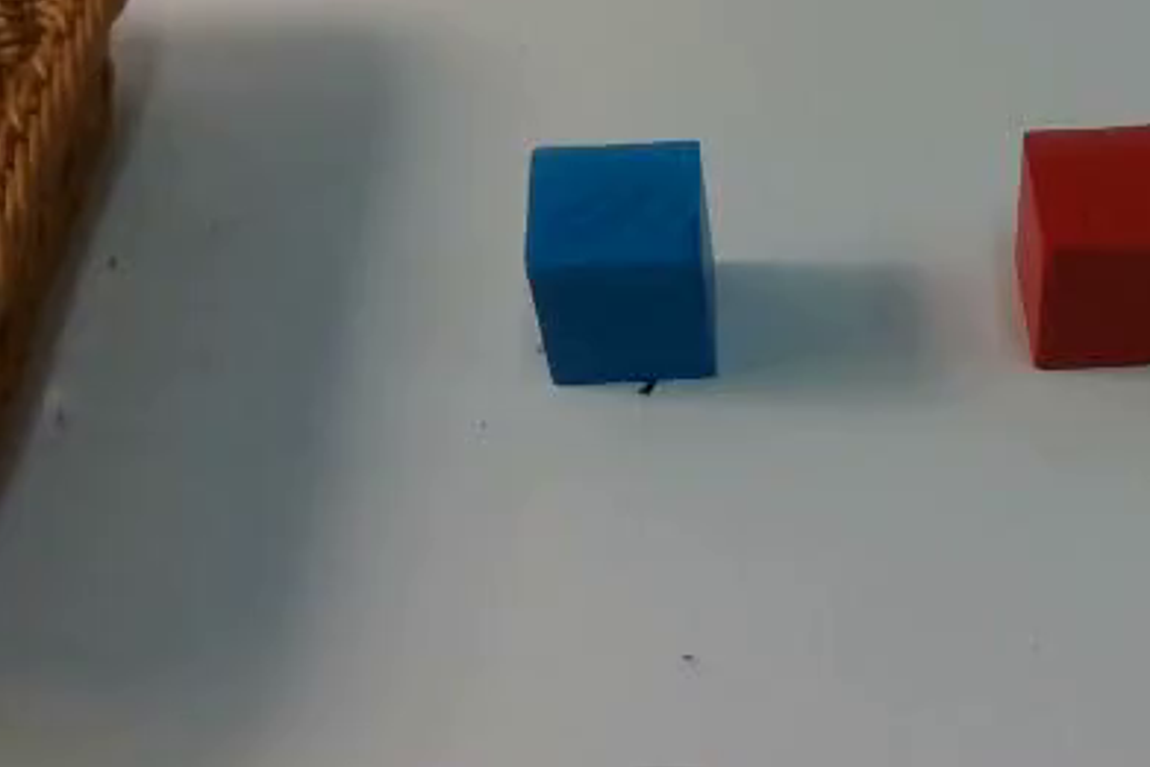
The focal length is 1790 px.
What's the minimum gripper opening that fits around the blue cube?

roughly 4.7 cm

How far from the camera would you say the blue cube is?

It's roughly 46.7 cm from the lens.

